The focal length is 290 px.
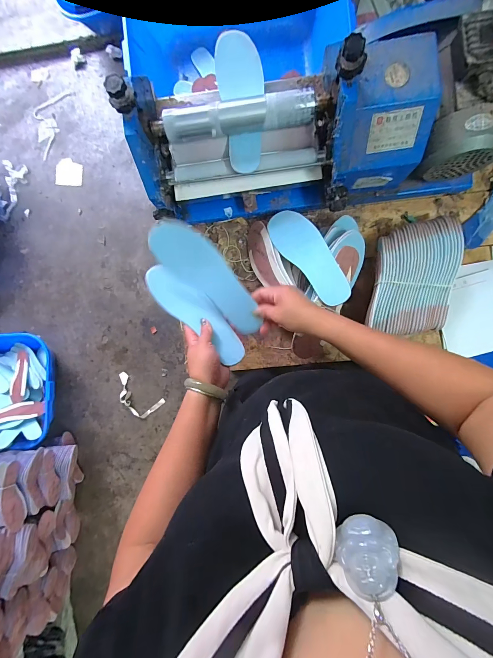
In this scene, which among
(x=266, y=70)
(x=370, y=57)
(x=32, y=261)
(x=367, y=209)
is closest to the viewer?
(x=370, y=57)

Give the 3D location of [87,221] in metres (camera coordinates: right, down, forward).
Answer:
(-0.782, -0.527, 1.441)

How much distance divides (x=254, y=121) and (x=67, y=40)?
1.610 metres

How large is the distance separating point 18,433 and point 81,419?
244 millimetres

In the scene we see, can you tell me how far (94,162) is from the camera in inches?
56.37

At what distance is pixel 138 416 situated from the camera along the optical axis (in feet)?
4.666

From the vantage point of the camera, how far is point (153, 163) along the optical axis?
531 mm

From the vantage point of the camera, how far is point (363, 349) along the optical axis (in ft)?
1.285

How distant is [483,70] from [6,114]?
2007 millimetres

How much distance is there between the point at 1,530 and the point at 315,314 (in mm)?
1443

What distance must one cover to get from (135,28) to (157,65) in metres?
0.093

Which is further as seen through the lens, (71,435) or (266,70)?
(71,435)

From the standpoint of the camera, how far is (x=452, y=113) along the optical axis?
0.499 metres

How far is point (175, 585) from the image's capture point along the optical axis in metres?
0.168

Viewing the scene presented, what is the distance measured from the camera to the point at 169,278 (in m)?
0.525

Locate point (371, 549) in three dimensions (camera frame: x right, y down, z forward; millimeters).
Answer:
(64, 112, 149)

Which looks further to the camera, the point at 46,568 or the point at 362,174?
the point at 46,568

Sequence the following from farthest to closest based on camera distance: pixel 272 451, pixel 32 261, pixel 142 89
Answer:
1. pixel 32 261
2. pixel 142 89
3. pixel 272 451

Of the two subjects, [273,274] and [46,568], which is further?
[46,568]

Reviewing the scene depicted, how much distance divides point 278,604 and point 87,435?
1.578 m

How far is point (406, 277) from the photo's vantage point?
603mm

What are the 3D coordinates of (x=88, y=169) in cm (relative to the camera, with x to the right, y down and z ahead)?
(-77.4, -78.2, 143.7)

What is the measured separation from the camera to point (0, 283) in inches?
57.93
